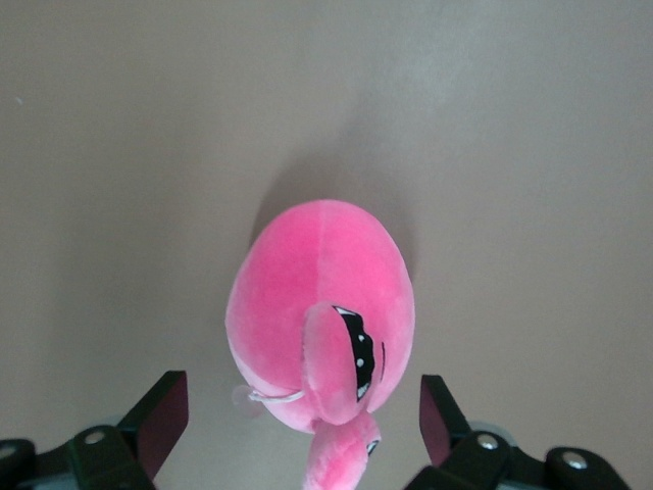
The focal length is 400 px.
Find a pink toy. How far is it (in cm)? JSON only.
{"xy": [320, 308], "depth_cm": 21.7}
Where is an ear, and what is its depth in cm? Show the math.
Position in the image: (328, 362)
Edge pixels: (314, 306), (340, 424)
Size in the image = sqrt((340 - 314)^2 + (424 - 306)^2) = 121 px
True size ≈ 6.2 cm
Depth = focal length * true size / size in the image = 400 * 6.2 / 121 = 20.5 cm
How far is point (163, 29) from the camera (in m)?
0.324
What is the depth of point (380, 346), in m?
0.221
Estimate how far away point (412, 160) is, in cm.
33.8
